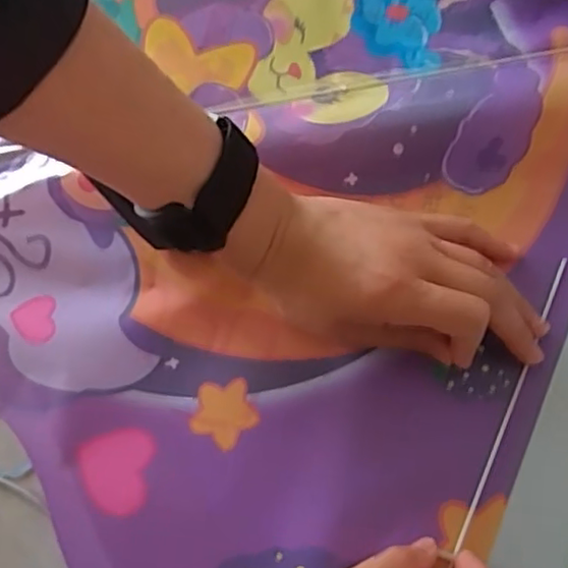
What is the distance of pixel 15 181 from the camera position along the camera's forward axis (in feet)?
1.32

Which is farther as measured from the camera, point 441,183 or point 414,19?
point 414,19

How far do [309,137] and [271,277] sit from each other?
9.8 centimetres

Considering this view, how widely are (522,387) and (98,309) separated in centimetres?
24.0

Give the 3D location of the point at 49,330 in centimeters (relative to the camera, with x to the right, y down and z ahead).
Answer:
(-13.3, 2.9, 36.9)

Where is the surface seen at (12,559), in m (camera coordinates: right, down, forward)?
(-0.333, 0.339, 0.745)

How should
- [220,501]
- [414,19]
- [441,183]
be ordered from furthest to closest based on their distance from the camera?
[414,19]
[441,183]
[220,501]

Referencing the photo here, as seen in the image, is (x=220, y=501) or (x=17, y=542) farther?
(x=17, y=542)

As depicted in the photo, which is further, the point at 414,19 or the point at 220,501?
the point at 414,19

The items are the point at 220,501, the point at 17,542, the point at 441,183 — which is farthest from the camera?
the point at 17,542

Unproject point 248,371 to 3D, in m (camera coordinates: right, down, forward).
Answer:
(-0.019, 0.050, 0.352)

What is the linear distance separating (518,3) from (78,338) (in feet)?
1.09

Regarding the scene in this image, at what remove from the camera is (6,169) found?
0.41 metres

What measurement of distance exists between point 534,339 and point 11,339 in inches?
11.41

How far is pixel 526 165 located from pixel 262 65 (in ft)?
0.56

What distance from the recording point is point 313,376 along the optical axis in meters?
0.34

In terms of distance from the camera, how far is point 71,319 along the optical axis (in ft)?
1.22

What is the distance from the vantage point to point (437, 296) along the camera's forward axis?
0.31m

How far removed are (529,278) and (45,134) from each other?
0.26m

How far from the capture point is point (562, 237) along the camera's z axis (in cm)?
36.2

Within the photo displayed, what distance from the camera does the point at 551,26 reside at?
0.41m

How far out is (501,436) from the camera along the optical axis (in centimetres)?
32.7

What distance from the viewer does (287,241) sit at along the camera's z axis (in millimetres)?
327
